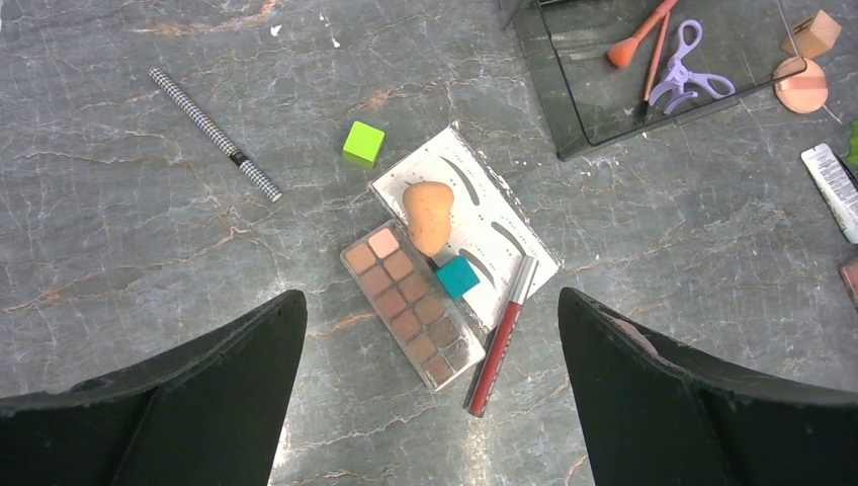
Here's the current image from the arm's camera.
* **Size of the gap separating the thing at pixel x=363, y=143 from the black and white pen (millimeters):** 53 millimetres
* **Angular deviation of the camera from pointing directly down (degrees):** 13 deg
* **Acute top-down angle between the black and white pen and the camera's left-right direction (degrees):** 45 deg
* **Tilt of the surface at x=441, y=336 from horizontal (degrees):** 4 deg
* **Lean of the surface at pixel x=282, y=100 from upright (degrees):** 90 deg
